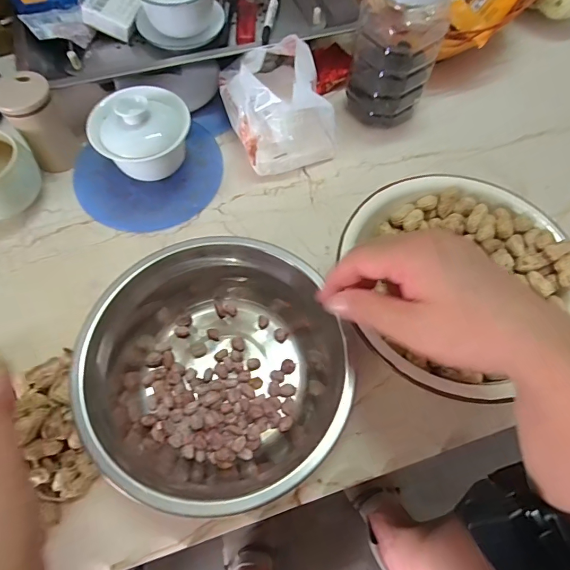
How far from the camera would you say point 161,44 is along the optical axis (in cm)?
45.4

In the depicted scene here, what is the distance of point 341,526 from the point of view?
69.2cm

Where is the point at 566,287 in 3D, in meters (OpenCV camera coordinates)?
(0.221, 0.002, 0.319)

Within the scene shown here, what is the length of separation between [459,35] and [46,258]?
0.507 m

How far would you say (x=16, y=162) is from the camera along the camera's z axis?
1.261ft

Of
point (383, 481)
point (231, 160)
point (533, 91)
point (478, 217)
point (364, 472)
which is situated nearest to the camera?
point (364, 472)

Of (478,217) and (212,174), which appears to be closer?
(478,217)

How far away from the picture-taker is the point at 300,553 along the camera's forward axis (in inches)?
26.79

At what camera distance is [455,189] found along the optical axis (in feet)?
1.176

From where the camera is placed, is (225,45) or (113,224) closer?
(113,224)

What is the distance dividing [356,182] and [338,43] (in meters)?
0.204

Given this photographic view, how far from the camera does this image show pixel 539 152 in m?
0.469

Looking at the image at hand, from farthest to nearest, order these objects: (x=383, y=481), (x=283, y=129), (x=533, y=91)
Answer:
(x=383, y=481) > (x=533, y=91) > (x=283, y=129)

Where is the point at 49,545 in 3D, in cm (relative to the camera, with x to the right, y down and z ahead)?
(-16.4, 18.2, 28.3)

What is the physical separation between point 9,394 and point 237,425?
15.4 cm

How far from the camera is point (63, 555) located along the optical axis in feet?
0.923

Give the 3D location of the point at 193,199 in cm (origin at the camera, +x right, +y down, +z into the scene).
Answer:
(-9.5, -8.9, 42.2)

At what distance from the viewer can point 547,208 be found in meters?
0.442

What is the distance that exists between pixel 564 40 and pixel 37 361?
0.759 m

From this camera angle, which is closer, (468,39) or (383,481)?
(468,39)

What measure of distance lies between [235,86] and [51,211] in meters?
0.228

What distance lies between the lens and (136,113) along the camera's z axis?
1.213 feet

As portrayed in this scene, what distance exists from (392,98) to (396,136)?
0.047 metres
